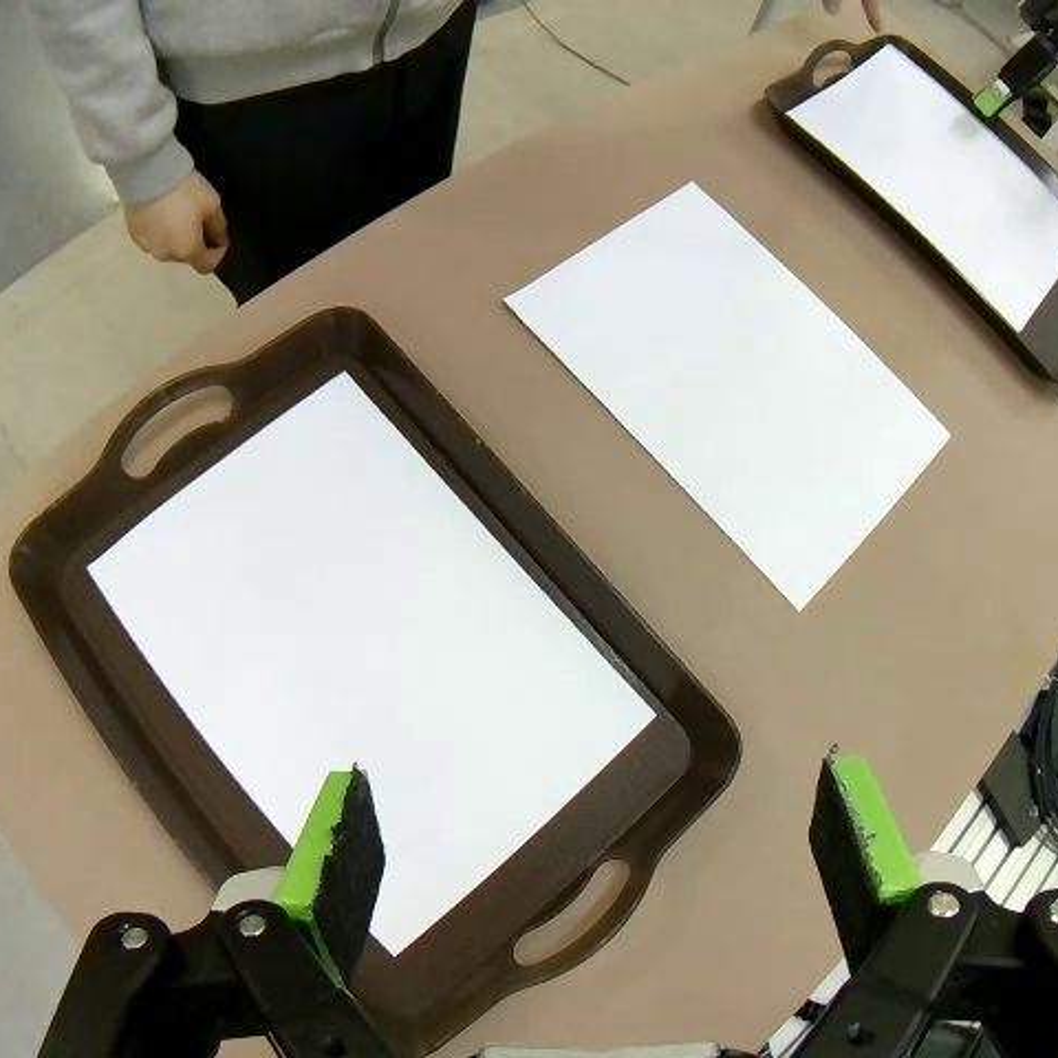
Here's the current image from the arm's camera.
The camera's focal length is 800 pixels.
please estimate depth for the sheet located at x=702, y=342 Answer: Its depth is about 56.5 centimetres.
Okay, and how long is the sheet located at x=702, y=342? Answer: Somewhere around 29.2 centimetres.
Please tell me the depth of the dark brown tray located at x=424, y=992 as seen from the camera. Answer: The dark brown tray located at x=424, y=992 sits about 40.0 centimetres away.
